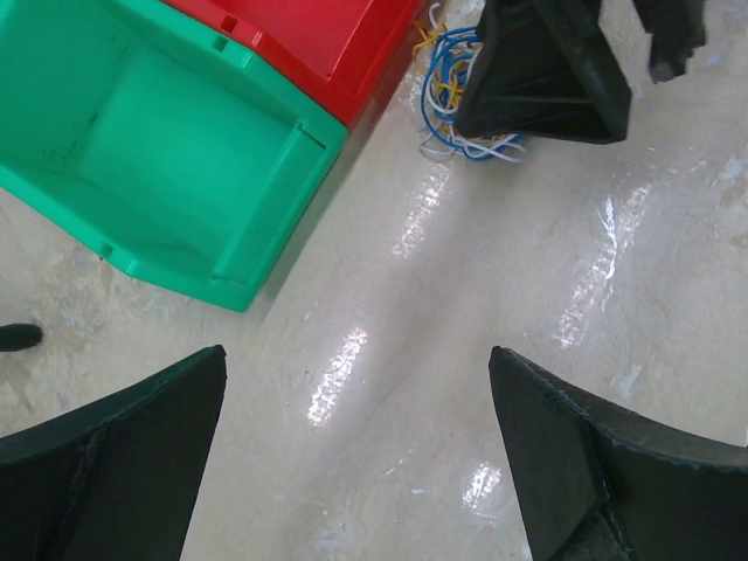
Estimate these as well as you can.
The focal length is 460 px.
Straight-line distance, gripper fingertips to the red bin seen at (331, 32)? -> 23 cm
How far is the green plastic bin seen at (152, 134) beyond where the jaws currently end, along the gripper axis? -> 19 cm
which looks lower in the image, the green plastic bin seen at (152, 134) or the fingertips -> The fingertips
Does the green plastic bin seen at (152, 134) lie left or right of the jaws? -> Left
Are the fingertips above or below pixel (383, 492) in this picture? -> Above
